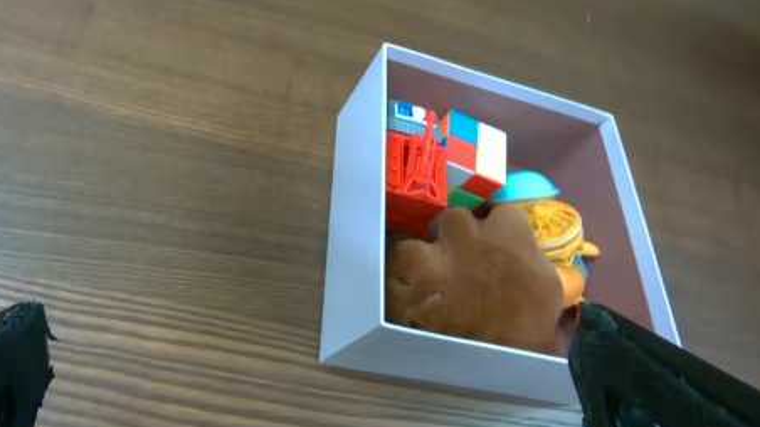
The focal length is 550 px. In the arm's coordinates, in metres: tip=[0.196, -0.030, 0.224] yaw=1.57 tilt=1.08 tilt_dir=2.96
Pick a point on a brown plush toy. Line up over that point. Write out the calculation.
Brown plush toy: pixel (475, 288)
Where the gripper would land: below the picture
Gap right in the picture ≈ 0.157 m
Gap up in the picture ≈ 0.080 m
Picture right, in the arm's axes = (cos(yaw), sin(yaw)) = (cos(1.57), sin(1.57)) = (0.001, 1.000)
Picture up, in the arm's axes = (-sin(yaw), cos(yaw)) = (-1.000, 0.001)
Move = gap right * picture right + gap up * picture up = 0.157 * (0.001, 1.000) + 0.080 * (-1.000, 0.001) = (-0.080, 0.157) m
New position = tip + move = (0.196, -0.030) + (-0.080, 0.157) = (0.116, 0.127) m
Distance to move = sqrt((-0.080)^2 + 0.157^2) = 0.176 m
Lined up before the move (within 0.02 m)? 0.176 >= 0.02, so no
